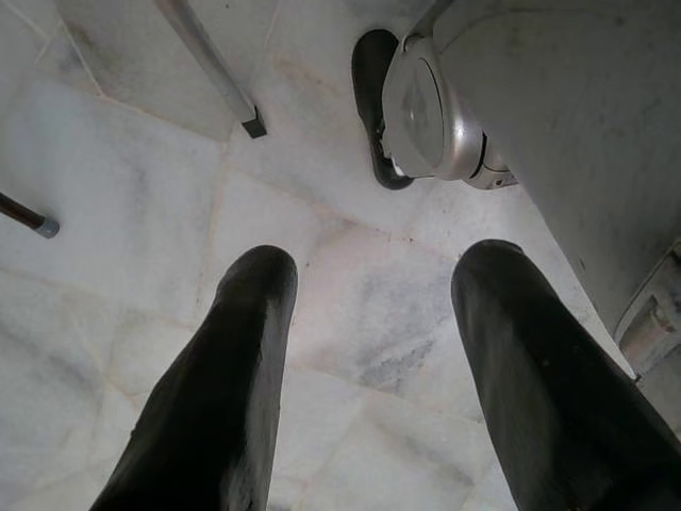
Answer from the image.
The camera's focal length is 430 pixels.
How far away does the spot at pixel (81, 413) sit from the point where this was shot? Give it in cm. Answer: About 69.4 cm.
I want to know how far the spot at pixel (451, 454) is from the camera. Give it in cm. Answer: About 70.3 cm.
Using depth, how far is the spot at pixel (363, 263) from the spot at pixel (451, 454)? Give it in cm. Answer: About 36.4 cm.
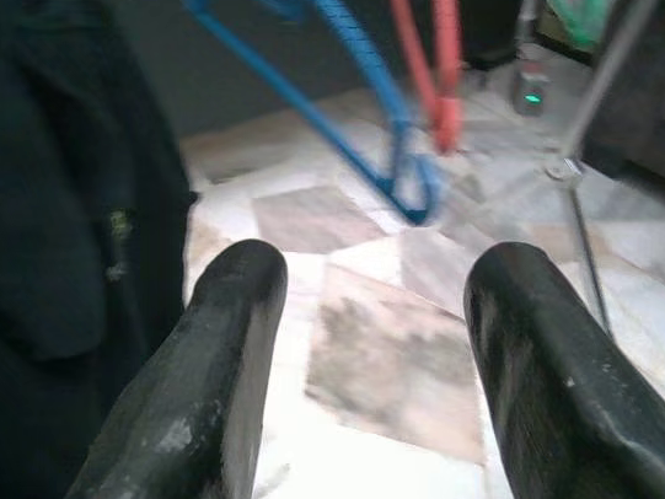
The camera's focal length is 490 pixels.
How far away does the spot at pixel (326, 338) sit from the point where this was shot? Give it in cm. Answer: About 91.0 cm.
I want to know how far the spot at pixel (548, 310) is from the camera. Give it in cm. Answer: About 7.4 cm.
Using depth, how far is the spot at pixel (386, 441) from the spot at pixel (337, 331)? Give it in cm. Answer: About 22.8 cm.
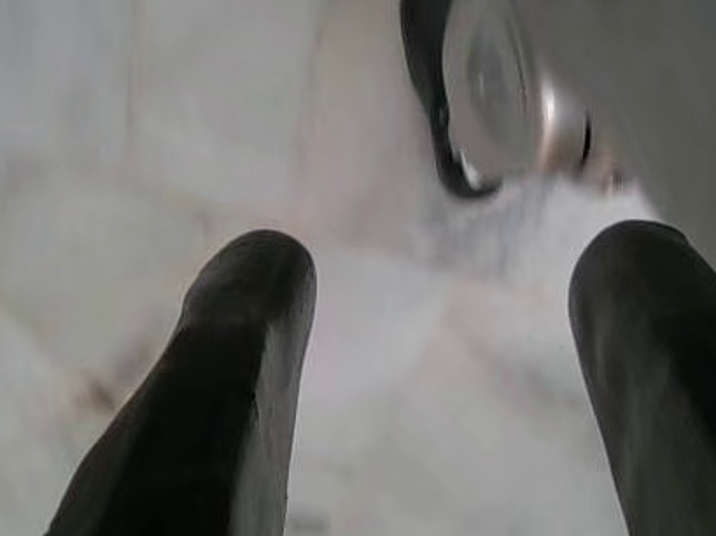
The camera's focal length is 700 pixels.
How far away does the spot at pixel (223, 107) sit from the point where this was shot? Give it in cm. Answer: About 55.8 cm.
I want to know how far the spot at pixel (286, 256) is from the camera. Give it in cm. Answer: About 9.6 cm.
Using depth, how far is the spot at pixel (70, 179) from the spot at pixel (287, 27)? Give it in cm. Answer: About 22.1 cm.
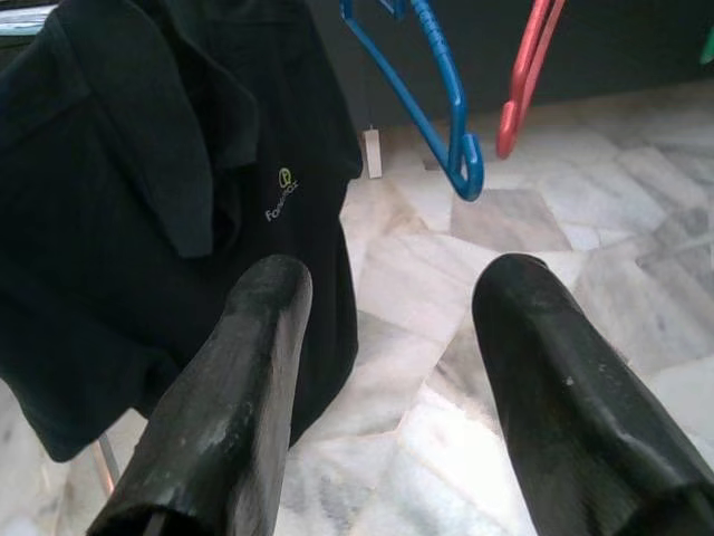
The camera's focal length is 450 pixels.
How far away does the spot at pixel (316, 414) sit from the point where this was shot? Give it in cm. Answer: About 76.5 cm.
I want to know how far the spot at pixel (580, 367) is from the camera. Give it in cm. Answer: About 6.4 cm.
Using depth, how far is the spot at pixel (418, 363) from the spot at pixel (628, 237)? Give it in cm. Answer: About 57.2 cm.
